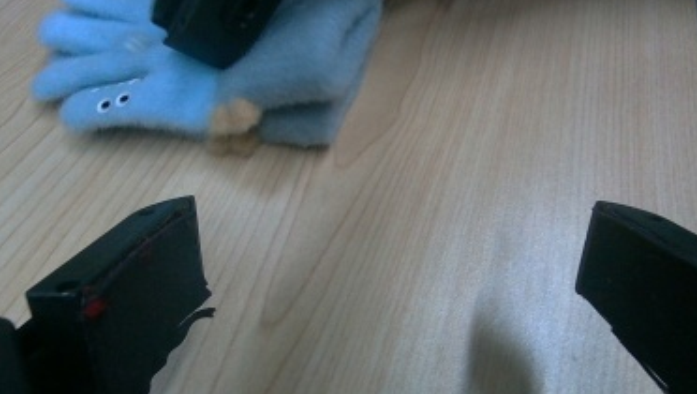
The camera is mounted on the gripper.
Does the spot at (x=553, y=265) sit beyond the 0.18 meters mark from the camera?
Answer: no
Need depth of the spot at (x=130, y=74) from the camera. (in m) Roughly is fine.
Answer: 0.15 meters
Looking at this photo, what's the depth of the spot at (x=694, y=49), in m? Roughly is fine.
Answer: 0.18 meters
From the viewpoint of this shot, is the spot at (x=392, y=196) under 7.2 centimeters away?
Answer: no
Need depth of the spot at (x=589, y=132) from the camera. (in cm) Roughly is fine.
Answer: 15 centimeters
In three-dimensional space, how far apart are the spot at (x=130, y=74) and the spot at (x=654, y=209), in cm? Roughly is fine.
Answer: 19 centimeters
